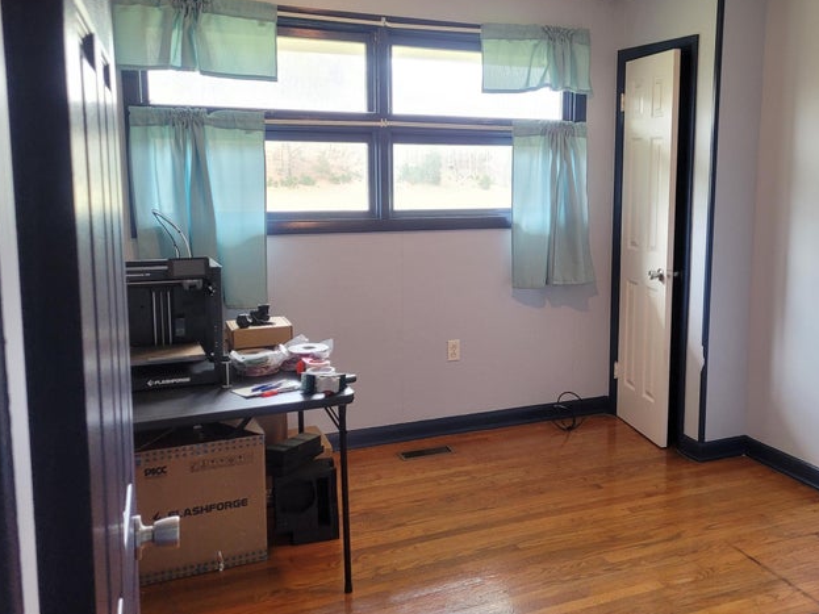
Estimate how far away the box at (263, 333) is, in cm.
341.8
